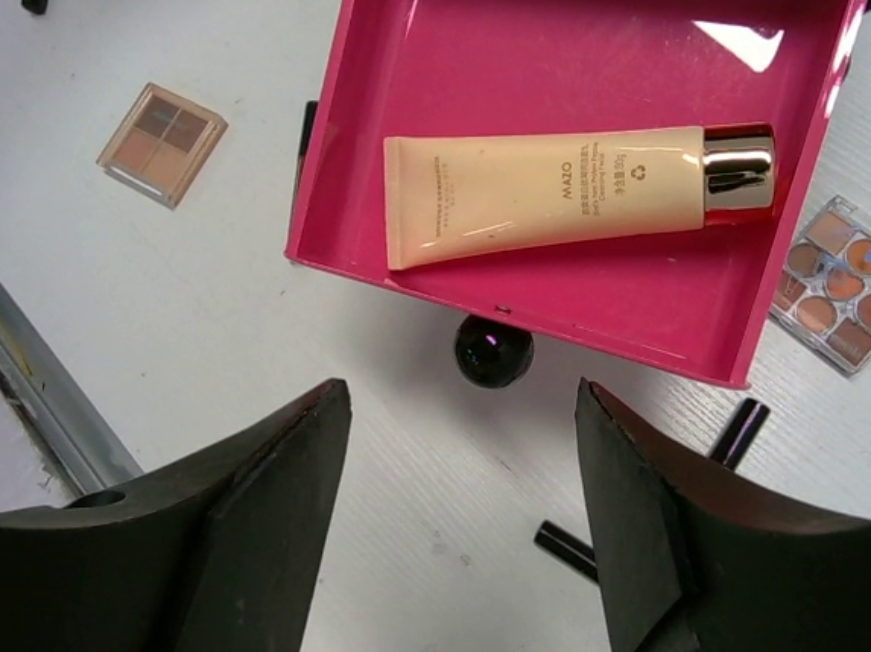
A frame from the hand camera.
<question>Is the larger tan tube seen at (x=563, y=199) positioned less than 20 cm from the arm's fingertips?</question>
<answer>yes</answer>
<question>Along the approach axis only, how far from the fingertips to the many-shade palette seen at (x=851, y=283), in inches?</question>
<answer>5.1 in</answer>
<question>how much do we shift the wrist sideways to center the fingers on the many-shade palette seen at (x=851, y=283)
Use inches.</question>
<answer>right 7.6 in</answer>
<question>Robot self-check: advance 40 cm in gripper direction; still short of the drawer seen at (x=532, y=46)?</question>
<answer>no</answer>
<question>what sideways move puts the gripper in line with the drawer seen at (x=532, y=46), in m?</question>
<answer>right 0.023 m</answer>
